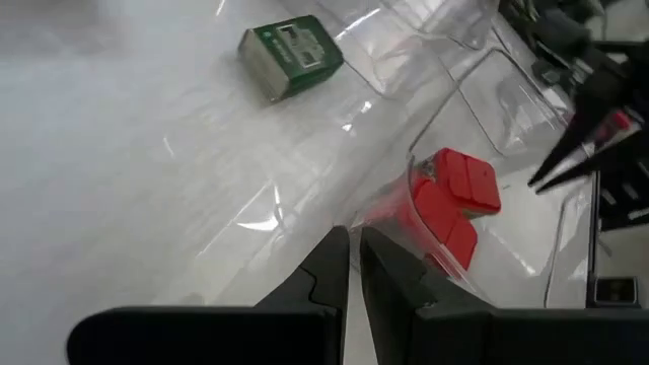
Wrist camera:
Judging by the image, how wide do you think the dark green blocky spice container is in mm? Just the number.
60
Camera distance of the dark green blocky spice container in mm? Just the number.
283
